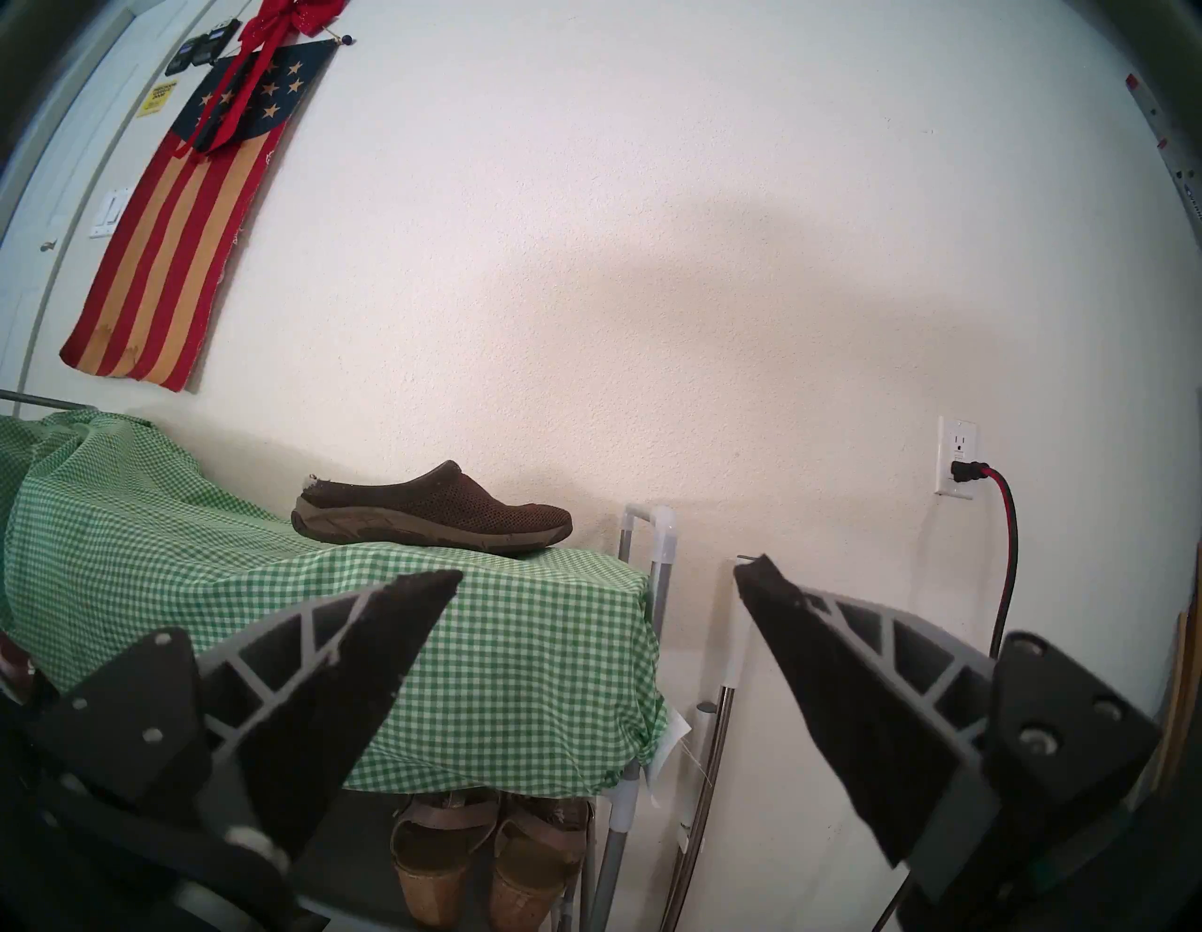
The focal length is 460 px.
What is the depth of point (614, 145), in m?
0.658
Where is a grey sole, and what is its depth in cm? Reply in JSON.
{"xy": [335, 525], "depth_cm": 36.3}
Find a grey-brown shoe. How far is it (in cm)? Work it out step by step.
Location: (440, 509)
Edges: (299, 496), (568, 513)
Apparent size = sqrt((568 - 299)^2 + (513 - 496)^2) = 270 px
True size ≈ 25.1 cm
Distance = focal length * true size / apparent size = 460 * 25.1 / 270 = 42.8 cm
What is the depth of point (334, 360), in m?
0.617
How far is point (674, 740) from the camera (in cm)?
26.3
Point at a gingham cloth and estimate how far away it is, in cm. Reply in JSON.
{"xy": [527, 694], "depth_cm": 25.2}
